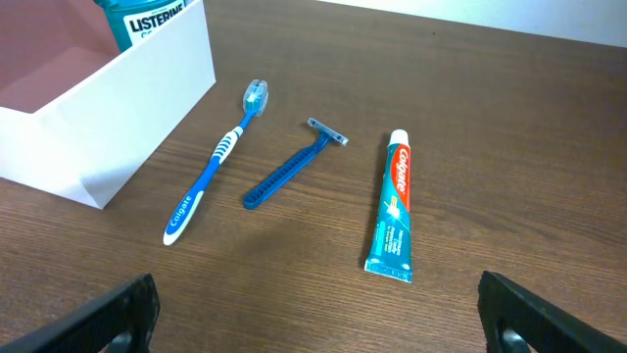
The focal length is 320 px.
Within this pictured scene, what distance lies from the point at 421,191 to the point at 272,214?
0.14 meters

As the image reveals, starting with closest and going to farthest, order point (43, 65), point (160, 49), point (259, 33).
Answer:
point (160, 49), point (43, 65), point (259, 33)

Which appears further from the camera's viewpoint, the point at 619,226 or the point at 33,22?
the point at 33,22

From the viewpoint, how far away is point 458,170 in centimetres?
30.9

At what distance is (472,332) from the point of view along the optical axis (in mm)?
211

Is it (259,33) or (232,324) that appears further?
(259,33)

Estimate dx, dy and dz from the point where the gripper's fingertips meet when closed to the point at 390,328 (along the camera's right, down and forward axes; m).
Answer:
(0.053, 0.066, 0.114)

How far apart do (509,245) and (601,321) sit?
7.1cm

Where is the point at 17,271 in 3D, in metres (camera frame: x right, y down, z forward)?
(-0.199, 0.065, 0.214)

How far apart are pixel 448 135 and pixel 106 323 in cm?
34.1

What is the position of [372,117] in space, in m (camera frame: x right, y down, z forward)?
(0.069, -0.064, 0.353)

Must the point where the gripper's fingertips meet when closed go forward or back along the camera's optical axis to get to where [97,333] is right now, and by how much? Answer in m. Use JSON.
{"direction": "back", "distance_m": 0.025}

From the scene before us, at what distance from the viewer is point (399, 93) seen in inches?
15.20

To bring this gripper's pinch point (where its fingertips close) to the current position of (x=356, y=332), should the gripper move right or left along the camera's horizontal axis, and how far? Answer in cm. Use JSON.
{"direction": "right", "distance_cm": 3.0}

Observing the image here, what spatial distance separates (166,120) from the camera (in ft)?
0.97

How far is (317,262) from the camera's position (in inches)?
9.25

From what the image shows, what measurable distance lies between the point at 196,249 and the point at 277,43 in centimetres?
31.9

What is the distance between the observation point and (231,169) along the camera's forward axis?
0.942 ft

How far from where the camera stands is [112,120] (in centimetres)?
23.2

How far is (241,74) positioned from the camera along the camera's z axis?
0.39 meters

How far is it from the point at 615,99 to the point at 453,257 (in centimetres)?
38.1

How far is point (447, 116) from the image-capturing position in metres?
0.36

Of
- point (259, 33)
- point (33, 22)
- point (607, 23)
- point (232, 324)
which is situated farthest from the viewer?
point (607, 23)

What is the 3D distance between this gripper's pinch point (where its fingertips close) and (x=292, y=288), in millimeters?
134

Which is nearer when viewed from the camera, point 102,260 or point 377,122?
point 102,260

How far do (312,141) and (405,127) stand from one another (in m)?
0.11

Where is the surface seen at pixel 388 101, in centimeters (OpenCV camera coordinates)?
(9.1, -8.7, 37.4)
